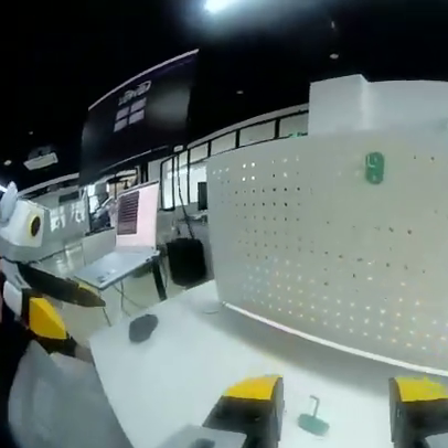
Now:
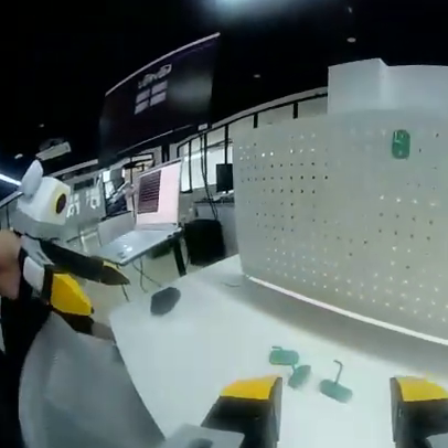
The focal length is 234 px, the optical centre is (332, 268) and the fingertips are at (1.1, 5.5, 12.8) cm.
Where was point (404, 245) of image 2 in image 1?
[383, 272]
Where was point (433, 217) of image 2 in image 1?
[411, 243]
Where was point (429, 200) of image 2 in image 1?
[407, 225]
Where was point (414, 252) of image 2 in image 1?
[393, 278]
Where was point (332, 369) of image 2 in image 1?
[309, 404]
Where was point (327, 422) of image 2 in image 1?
out of view
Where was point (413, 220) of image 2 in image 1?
[391, 245]
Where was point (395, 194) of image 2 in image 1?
[371, 220]
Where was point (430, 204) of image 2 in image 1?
[408, 229]
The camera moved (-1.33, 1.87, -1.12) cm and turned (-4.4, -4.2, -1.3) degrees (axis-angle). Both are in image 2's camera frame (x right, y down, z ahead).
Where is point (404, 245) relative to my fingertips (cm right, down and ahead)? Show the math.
Match in image 1: (383, 272)
Lens distortion: too large to triangulate
Estimated depth ≈ 34.5 cm
Right of the camera ≈ 10.9 cm
Down from the camera ≈ -3.5 cm
Offset = (right, down, depth) - fingertips = (10.9, -3.5, 34.5) - (1.1, 5.5, 12.8) = (9.8, -9.0, 21.7) cm
Between the fingers? no
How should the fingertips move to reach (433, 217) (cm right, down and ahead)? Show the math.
Match in image 1: (411, 243)
Lens distortion: too large to triangulate
Estimated depth ≈ 30.8 cm
Right of the camera ≈ 14.3 cm
Down from the camera ≈ -7.3 cm
Offset = (right, down, depth) - fingertips = (14.3, -7.3, 30.8) - (1.1, 5.5, 12.8) = (13.2, -12.8, 18.0) cm
Between the fingers? no
